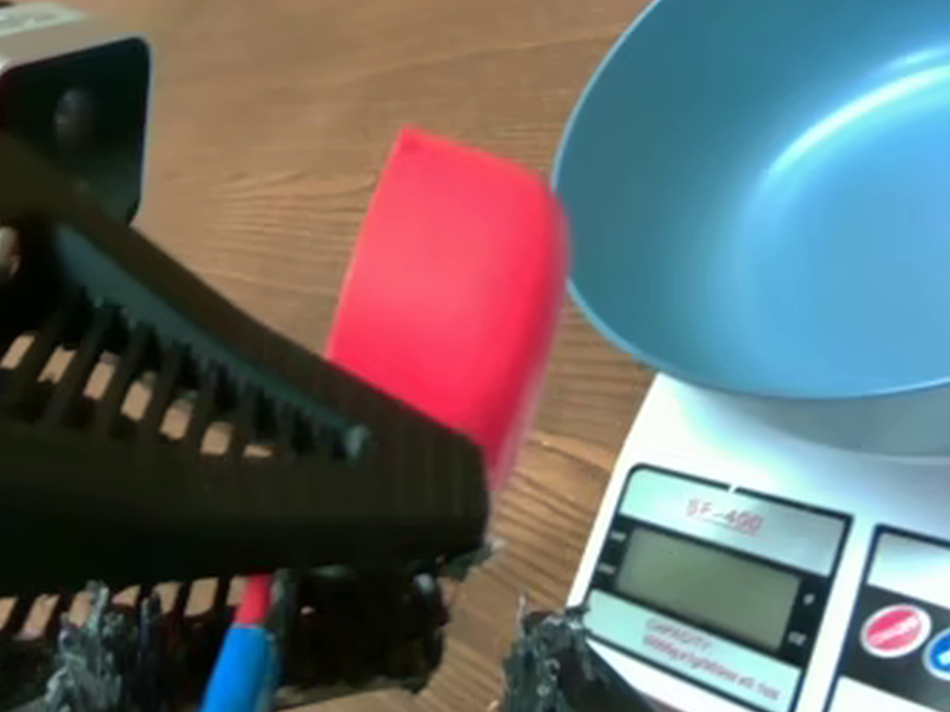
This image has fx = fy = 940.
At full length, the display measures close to 0.048 m.
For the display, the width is 0.020 m.
